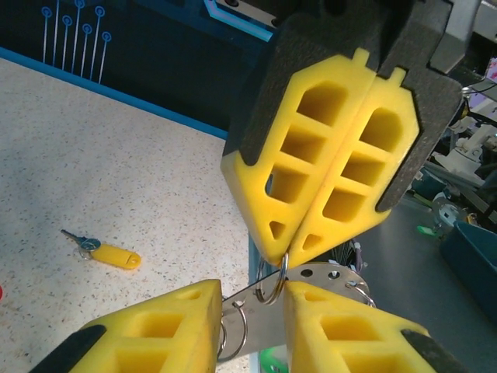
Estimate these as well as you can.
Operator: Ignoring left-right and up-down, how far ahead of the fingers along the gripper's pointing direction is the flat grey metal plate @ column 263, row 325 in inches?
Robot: about 0.3 inches
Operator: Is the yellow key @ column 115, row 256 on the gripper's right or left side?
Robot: left
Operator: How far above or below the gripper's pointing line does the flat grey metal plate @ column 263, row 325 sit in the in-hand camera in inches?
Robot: 0.8 inches down
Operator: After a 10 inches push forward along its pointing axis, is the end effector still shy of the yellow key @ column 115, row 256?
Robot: no
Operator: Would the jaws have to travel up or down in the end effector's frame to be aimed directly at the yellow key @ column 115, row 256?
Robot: down
